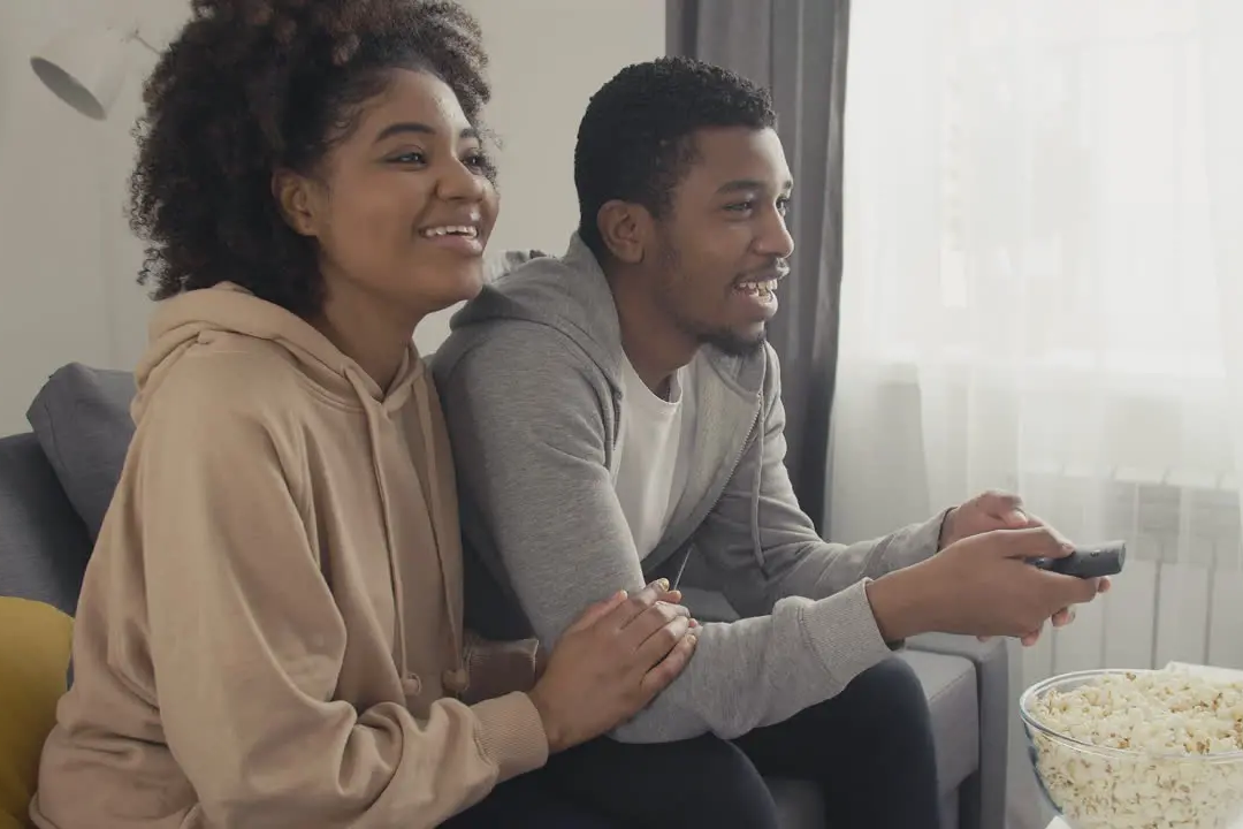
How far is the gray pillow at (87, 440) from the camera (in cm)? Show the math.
Edge pixels: (132, 374), (86, 528)
Real size: about 19.4 cm
Size in the image = sqrt((132 - 86)^2 + (528 - 374)^2) = 161 px
Focal length: about 1270 px
Depth = focal length * real size / size in the image = 1270 * 19.4 / 161 = 153.0 cm
